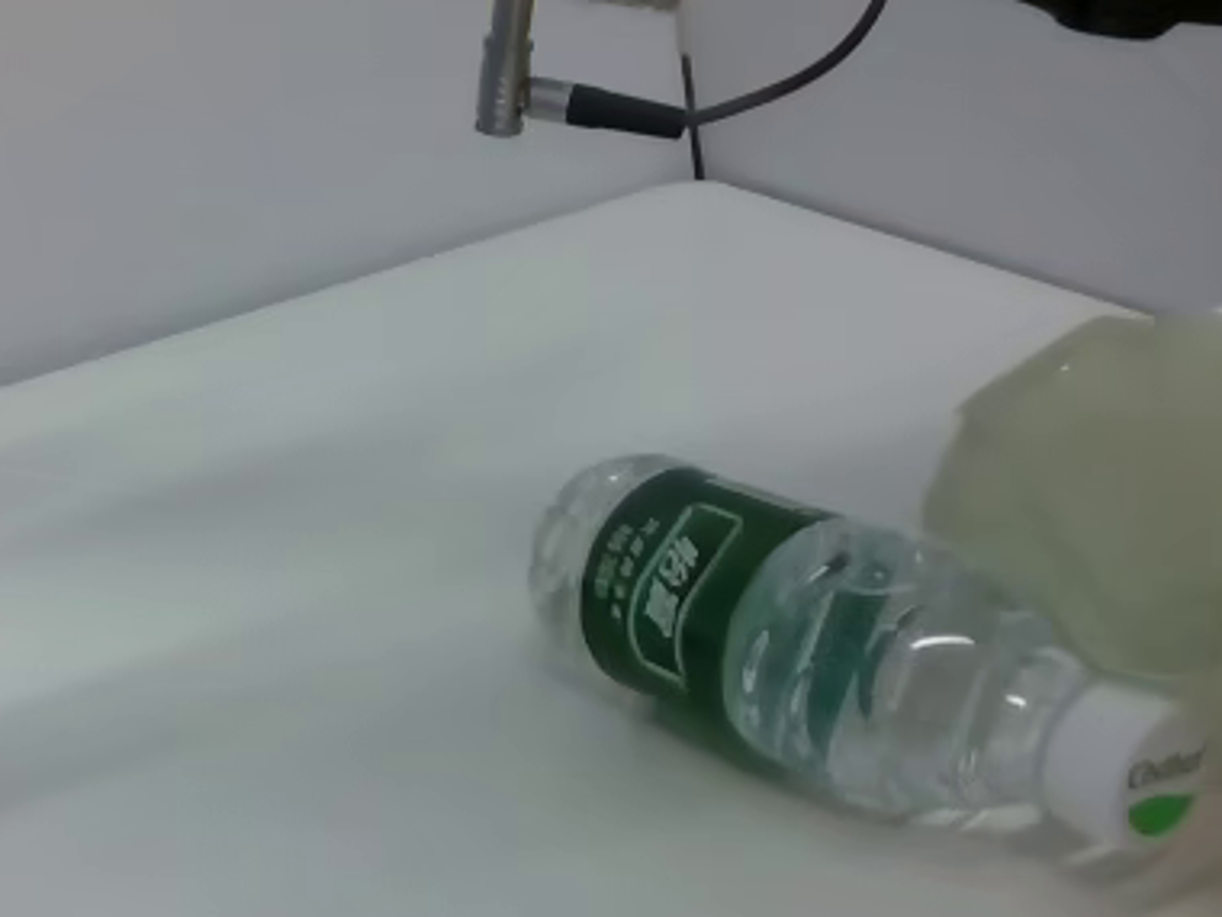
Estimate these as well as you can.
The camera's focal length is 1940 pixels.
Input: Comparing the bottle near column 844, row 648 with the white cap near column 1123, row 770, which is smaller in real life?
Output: white cap
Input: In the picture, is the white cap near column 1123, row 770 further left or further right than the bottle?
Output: right
